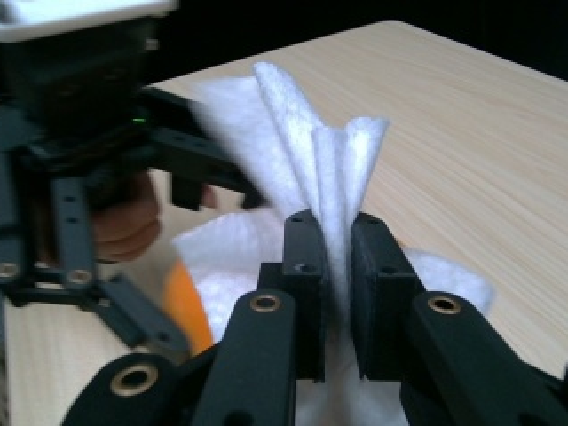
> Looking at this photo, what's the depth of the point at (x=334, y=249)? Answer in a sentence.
The camera is 0.094 m from the point at (x=334, y=249).
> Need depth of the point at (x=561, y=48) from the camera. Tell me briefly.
Maybe 1.347 m.
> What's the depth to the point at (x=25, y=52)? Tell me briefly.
0.135 m or so.
